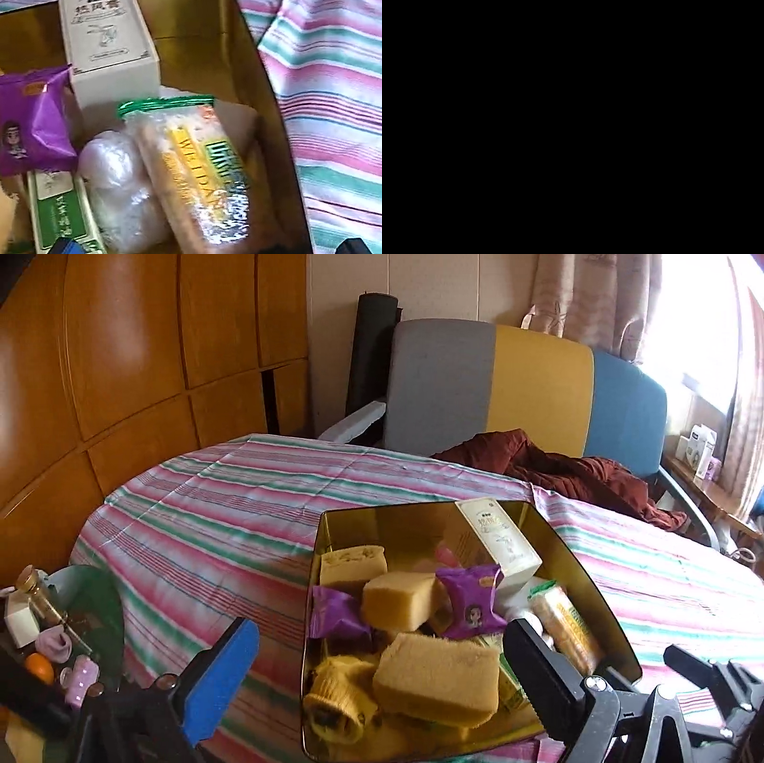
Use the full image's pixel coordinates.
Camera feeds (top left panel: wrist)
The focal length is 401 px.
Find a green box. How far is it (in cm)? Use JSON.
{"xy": [62, 215], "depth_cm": 18.5}
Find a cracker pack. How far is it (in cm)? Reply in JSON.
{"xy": [201, 186], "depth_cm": 19.6}
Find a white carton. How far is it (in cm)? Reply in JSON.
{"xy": [107, 44], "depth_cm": 22.6}
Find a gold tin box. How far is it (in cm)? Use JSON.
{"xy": [283, 134], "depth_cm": 20.3}
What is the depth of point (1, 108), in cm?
20.3
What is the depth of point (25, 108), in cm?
20.0
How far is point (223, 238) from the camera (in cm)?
18.2
